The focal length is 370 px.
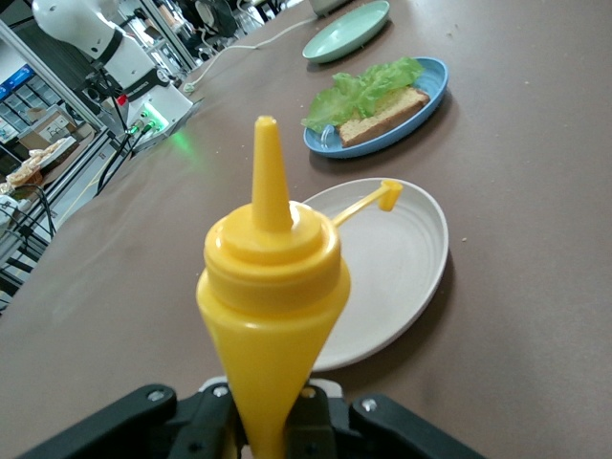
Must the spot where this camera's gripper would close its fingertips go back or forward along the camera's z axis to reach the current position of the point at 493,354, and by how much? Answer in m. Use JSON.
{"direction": "forward", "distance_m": 0.058}

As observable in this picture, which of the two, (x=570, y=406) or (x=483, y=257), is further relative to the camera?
(x=483, y=257)

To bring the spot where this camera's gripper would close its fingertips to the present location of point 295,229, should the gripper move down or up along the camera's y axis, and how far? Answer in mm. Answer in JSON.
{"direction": "up", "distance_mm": 60}

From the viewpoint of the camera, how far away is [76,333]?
19.95 inches

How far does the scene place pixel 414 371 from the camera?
23.9 cm

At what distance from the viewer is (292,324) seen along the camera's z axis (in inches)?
3.61

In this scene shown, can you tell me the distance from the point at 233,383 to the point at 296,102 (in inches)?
25.64

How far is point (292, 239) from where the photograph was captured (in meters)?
0.092

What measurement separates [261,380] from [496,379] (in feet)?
0.568

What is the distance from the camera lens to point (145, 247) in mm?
584

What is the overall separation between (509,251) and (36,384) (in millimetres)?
558

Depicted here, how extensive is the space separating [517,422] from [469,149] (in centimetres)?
25.0

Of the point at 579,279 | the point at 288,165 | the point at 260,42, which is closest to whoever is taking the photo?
the point at 579,279

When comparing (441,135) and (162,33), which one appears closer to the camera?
(441,135)

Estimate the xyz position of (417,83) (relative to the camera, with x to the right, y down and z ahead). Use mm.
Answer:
(144, -194, 486)

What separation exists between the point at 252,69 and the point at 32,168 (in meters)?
1.460

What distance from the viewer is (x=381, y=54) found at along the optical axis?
650 mm

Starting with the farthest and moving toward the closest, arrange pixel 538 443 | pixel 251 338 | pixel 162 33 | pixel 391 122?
pixel 162 33 > pixel 391 122 > pixel 538 443 > pixel 251 338

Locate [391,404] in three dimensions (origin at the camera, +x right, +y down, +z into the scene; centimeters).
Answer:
(2.5, 5.2, 11.1)

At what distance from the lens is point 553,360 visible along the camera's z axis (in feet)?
0.672

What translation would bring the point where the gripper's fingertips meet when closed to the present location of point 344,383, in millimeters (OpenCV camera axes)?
(36, 47, 94)

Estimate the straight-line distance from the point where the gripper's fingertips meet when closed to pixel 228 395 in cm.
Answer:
5.0

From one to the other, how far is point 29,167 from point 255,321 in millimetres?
2290

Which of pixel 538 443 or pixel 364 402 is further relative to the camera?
pixel 538 443

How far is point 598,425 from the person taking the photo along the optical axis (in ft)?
0.583

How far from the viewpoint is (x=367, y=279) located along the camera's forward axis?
307 millimetres

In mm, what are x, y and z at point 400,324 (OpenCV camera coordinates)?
(62, 63, 250)
